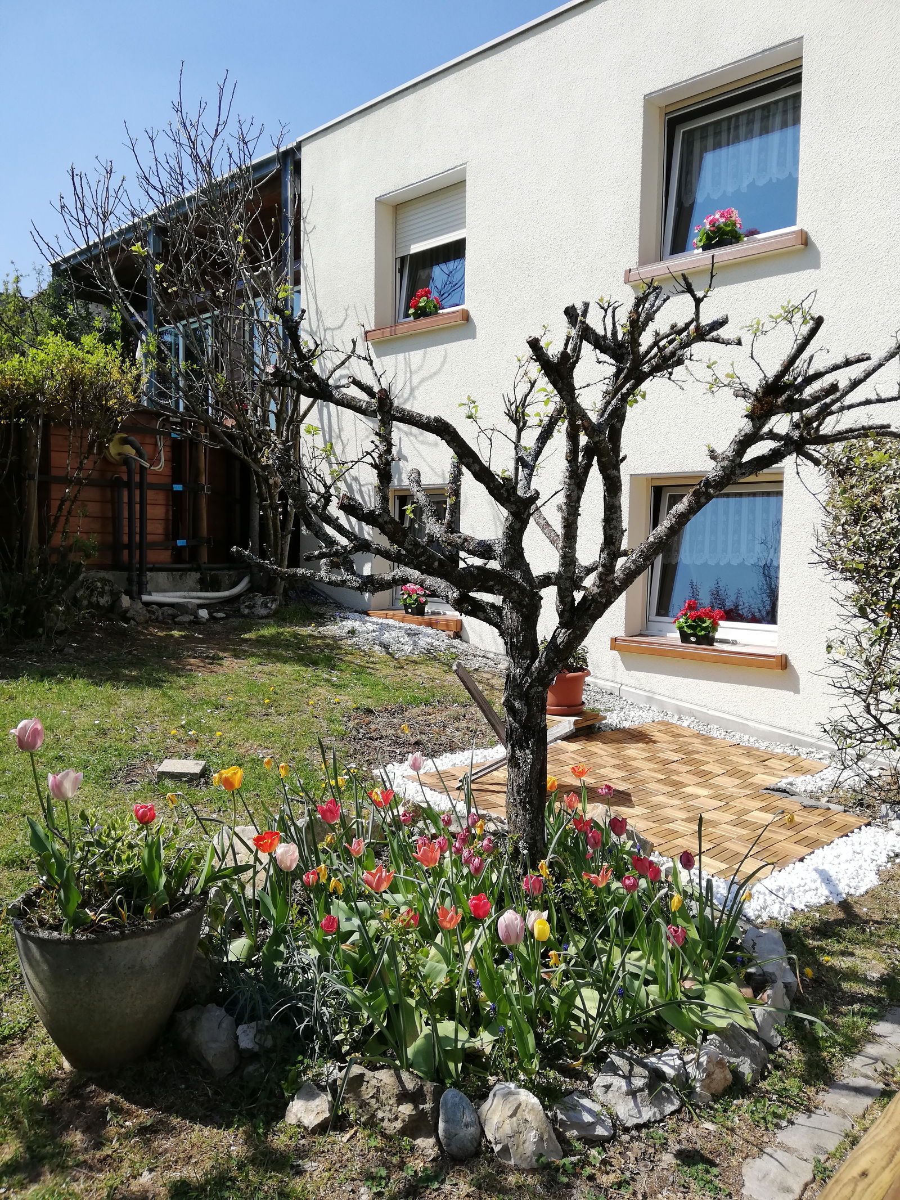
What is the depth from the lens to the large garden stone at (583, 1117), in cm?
216.5
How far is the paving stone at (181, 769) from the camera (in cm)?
460.2
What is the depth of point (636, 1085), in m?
2.166
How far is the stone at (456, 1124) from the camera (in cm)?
207.1
